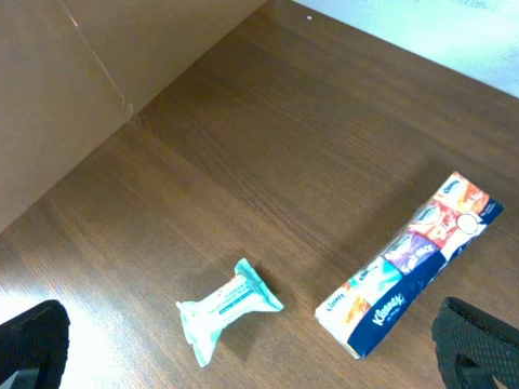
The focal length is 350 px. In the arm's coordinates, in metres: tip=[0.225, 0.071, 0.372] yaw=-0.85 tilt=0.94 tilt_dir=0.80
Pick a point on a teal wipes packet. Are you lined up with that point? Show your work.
Teal wipes packet: at (243, 296)
Going straight down, the gripper lands at: (294, 363)
Gap right in the picture ≈ -0.060 m
Gap up in the picture ≈ 0.074 m
Picture right, in the arm's axes = (cos(yaw), sin(yaw)) = (cos(-0.85), sin(-0.85)) = (0.660, -0.751)
Picture up, in the arm's axes = (-sin(yaw), cos(yaw)) = (0.751, 0.660)
Move = gap right × picture right + gap up × picture up = -0.060 × (0.660, -0.751) + 0.074 × (0.751, 0.660) = (0.016, 0.094) m
Target = tip + move = (0.225, 0.071) + (0.016, 0.094) = (0.241, 0.165) m
Length of the move = √(0.016² + 0.094²) = 0.095 m
Lined up (within 0.02 m)? 0.095 ≥ 0.02, so no
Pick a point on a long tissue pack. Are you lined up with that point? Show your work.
Long tissue pack: at (363, 308)
Going straight down, the gripper lands at: (294, 363)
Gap right in the picture ≈ 0.082 m
Gap up in the picture ≈ 0.056 m
Picture right, in the arm's axes = (cos(yaw), sin(yaw)) = (cos(-0.85), sin(-0.85)) = (0.660, -0.751)
Picture up, in the arm's axes = (-sin(yaw), cos(yaw)) = (0.751, 0.660)
Move = gap right × picture right + gap up × picture up = 0.082 × (0.660, -0.751) + 0.056 × (0.751, 0.660) = (0.096, -0.025) m
Target = tip + move = (0.225, 0.071) + (0.096, -0.025) = (0.321, 0.046) m
Length of the move = √(0.096² + (-0.025)²) = 0.099 m
Lined up (within 0.02 m)? 0.099 ≥ 0.02, so no
